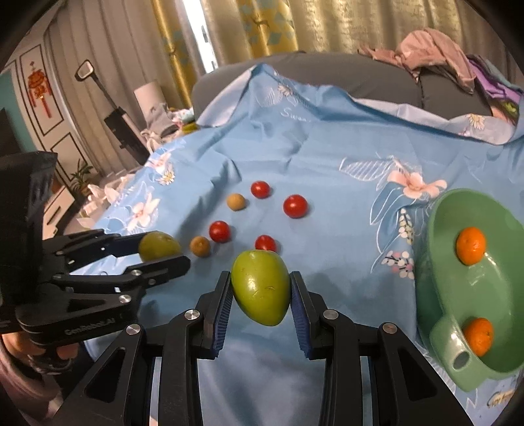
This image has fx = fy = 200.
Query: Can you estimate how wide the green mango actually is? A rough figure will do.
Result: Approx. 3 cm
